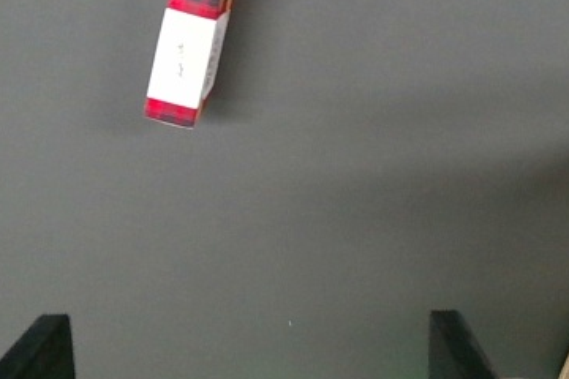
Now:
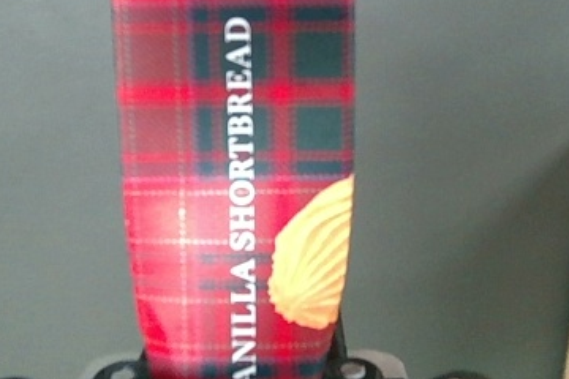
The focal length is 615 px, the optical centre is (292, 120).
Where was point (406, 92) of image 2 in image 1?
[490, 16]
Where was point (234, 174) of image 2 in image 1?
moved
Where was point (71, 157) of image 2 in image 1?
[140, 8]
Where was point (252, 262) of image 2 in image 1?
moved
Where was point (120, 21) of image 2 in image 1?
moved
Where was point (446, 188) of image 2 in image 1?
[504, 125]
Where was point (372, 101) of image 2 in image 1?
[453, 18]
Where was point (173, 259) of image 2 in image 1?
moved
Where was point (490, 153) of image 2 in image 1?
[557, 99]
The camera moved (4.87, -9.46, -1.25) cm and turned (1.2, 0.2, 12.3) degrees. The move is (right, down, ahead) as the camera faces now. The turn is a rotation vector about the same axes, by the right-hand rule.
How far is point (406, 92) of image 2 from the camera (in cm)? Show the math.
Same point in image 1: (490, 16)
Lens distortion: small
Without the rotation = (490, 16) rotated by (-1.2, -0.2, -12.3) degrees = (462, -10)
Disparity in y = -10 - 92 = -102 px
Pixels from centre = -10 - 120 = -130 px
Depth = (focal length * move down - pixels from centre * move ahead) / disparity = (615 * (-9.46) - (-130) * (-1.25)) / (-102) = (-5817.9 - 162.5) / (-102) = -5980.4 / (-102) = 58.6 cm
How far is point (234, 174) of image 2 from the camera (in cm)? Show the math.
Same point in image 1: it moved, so can't triangulate
Depth by eye ≈ 10.7 cm
